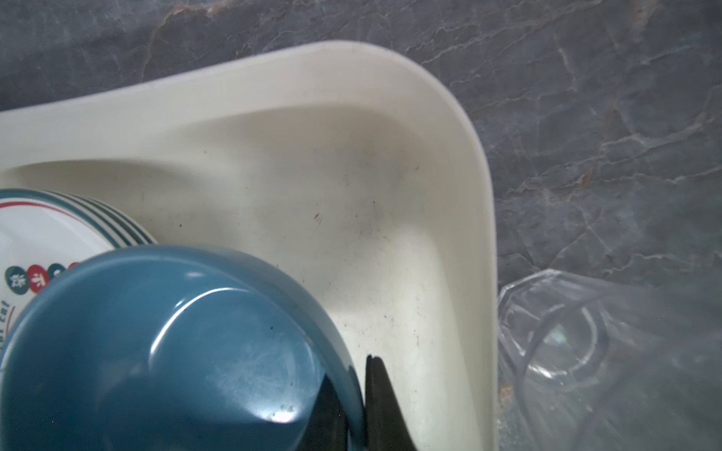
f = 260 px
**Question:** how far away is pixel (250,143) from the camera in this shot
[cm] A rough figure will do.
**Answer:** 16 cm

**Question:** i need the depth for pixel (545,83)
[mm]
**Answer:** 141 mm

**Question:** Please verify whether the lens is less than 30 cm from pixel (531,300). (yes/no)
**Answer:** yes

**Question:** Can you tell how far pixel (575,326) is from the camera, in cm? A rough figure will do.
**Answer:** 15 cm

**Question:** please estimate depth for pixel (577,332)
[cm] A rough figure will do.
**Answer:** 15 cm

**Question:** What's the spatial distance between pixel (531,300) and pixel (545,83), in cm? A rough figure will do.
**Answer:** 11 cm

